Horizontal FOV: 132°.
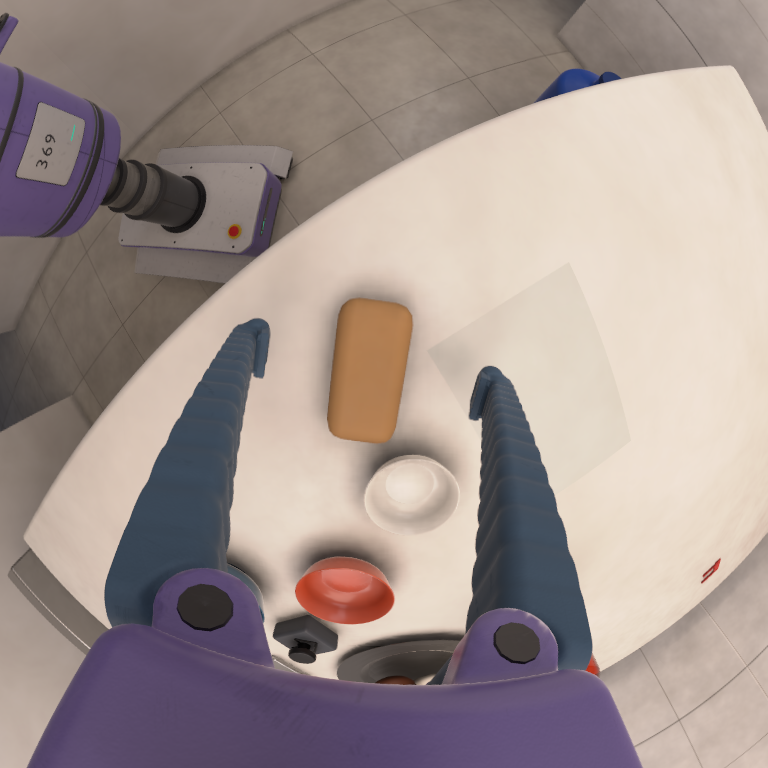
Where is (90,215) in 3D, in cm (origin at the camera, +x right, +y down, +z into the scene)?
(-57.0, -32.7, 40.9)

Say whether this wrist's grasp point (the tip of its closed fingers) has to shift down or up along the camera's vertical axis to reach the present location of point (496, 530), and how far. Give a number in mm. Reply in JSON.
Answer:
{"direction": "down", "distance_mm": 61}

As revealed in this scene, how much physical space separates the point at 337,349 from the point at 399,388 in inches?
2.84

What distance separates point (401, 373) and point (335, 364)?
6.5 cm

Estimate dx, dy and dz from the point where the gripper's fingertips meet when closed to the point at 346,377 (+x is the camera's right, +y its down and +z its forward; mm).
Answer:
(-26, 10, 18)

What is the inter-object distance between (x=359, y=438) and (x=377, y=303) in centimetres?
13.8

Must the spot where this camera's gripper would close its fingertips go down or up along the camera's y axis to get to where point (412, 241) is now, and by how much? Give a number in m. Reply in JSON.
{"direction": "up", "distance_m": 0.130}

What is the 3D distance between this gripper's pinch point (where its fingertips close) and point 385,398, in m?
0.041

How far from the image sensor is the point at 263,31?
0.748 m

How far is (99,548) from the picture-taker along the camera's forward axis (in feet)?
1.513

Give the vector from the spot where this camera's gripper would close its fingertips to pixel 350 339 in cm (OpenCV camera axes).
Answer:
(-2.1, -2.5, 0.7)

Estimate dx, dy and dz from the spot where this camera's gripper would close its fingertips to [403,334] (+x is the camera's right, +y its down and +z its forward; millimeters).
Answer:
(29, -30, 8)

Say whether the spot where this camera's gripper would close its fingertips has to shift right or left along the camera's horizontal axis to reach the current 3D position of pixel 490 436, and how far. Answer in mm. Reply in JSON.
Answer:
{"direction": "right", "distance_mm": 71}

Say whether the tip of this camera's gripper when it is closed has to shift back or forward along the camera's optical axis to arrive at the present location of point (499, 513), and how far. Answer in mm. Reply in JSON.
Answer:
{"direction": "back", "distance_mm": 204}

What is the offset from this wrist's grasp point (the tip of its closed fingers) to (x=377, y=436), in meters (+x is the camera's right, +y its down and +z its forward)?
(0.004, 0.070, 0.037)

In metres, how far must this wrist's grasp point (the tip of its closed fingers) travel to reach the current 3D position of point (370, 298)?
0.080

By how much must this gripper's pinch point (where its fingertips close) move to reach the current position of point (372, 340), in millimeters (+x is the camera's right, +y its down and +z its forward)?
(0, -24, 7)

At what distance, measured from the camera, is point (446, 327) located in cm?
34.7

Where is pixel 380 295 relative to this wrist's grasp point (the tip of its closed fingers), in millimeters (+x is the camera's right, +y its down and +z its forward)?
(7, -75, 34)

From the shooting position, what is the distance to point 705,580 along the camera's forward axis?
0.547 meters
